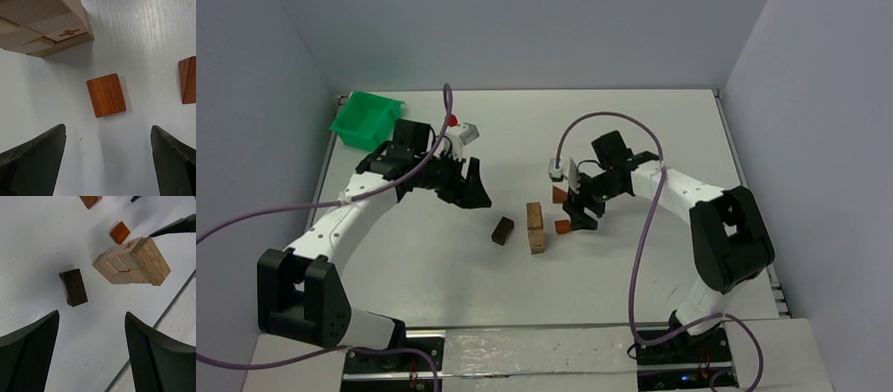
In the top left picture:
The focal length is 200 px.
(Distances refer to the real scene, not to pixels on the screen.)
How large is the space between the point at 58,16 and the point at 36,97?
11.8 centimetres

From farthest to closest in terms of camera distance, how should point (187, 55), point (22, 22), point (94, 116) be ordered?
point (94, 116)
point (187, 55)
point (22, 22)

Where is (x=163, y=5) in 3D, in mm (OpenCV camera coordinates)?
(61, -86, 181)

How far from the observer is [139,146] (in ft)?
0.66

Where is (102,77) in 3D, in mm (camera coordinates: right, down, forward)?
(4, -18, 182)

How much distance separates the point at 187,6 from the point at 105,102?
11.7 centimetres

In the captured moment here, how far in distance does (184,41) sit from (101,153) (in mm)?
140

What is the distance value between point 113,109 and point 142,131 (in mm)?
41

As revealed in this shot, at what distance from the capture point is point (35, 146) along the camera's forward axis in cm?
10.0

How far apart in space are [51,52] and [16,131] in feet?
0.31

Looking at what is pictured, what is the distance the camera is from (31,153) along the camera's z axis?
0.09 meters

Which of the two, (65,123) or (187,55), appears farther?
(65,123)

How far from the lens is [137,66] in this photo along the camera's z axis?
0.19 m

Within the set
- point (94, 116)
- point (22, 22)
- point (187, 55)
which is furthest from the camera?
point (94, 116)

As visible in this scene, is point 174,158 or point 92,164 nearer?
point 174,158

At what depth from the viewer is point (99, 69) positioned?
7.82 inches

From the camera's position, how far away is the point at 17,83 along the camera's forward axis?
21.6 centimetres

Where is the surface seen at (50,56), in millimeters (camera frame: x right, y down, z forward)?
(-47, -42, 207)

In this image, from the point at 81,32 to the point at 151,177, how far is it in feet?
0.52

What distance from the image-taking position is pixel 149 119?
7.67 inches

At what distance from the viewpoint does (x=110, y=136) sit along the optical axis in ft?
0.67

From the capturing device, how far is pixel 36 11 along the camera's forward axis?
0.327ft

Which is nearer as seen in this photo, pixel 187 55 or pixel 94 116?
pixel 187 55
